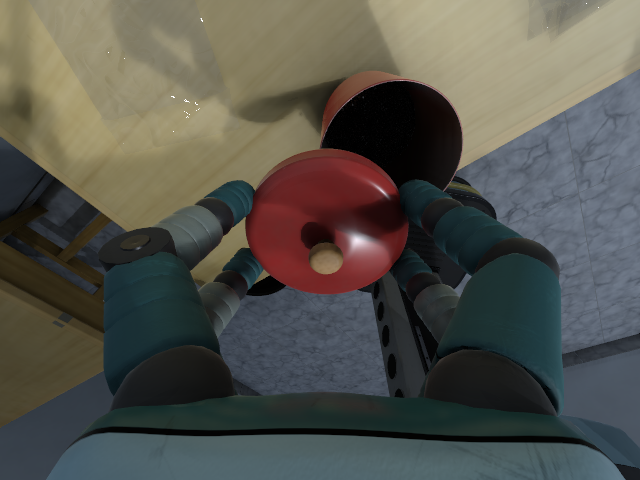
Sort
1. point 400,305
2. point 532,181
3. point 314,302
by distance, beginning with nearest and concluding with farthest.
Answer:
point 400,305
point 532,181
point 314,302

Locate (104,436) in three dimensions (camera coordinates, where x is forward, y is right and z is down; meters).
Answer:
(0.031, -0.026, 0.024)

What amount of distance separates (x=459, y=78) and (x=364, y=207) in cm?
16.2

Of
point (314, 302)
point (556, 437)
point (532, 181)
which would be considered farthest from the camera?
point (314, 302)

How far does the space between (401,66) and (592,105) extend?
3.445ft

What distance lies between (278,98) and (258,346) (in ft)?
5.411

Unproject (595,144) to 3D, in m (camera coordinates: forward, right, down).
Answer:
(0.878, 0.933, -0.324)

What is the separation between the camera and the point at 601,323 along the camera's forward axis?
4.599ft

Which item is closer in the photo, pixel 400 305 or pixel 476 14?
pixel 476 14

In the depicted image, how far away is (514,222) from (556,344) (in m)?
1.264

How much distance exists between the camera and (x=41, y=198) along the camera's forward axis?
1058 mm

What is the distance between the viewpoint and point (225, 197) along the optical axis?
0.101 metres

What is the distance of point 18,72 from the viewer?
0.200 metres

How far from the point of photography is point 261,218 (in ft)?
0.373

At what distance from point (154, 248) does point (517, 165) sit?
1.170 meters

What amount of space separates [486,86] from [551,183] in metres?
1.062

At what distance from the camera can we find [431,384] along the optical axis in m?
0.046

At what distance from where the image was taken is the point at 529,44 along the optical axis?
0.181 meters

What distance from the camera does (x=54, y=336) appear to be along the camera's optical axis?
0.402 m

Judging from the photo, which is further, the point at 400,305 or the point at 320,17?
the point at 400,305

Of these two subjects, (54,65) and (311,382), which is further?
(311,382)

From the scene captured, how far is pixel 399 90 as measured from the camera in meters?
0.192

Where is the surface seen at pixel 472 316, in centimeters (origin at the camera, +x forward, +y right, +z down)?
(5.2, 3.1, 1.5)
